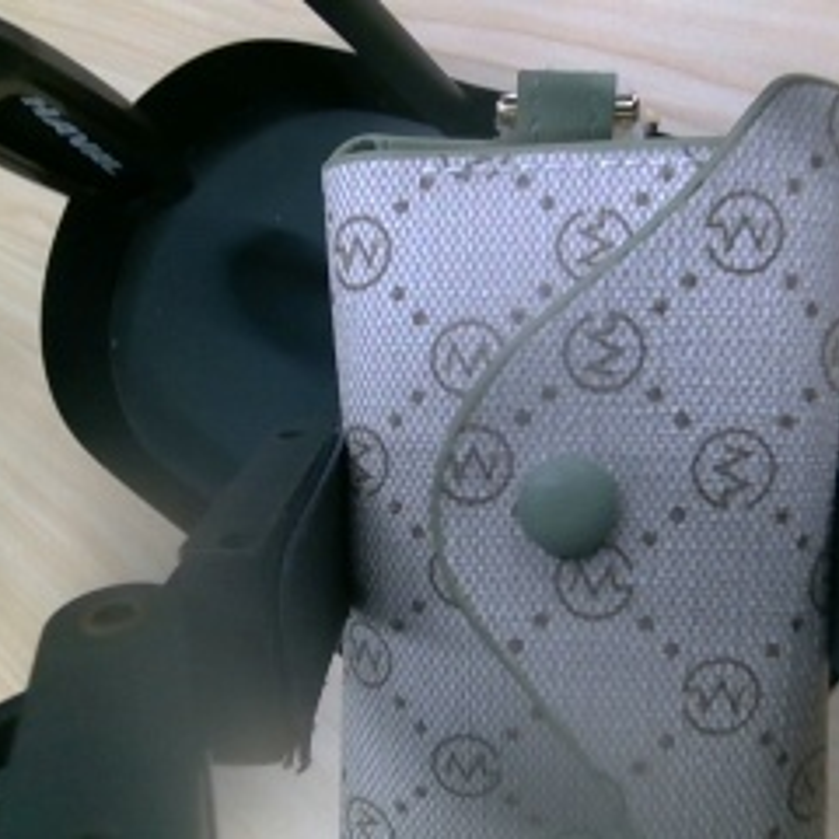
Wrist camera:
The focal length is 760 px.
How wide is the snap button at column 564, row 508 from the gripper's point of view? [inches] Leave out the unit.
0.4

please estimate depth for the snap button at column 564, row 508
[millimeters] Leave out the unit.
78

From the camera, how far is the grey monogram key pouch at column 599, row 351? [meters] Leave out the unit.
0.077

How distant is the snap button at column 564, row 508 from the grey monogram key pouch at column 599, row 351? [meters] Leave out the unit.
0.016

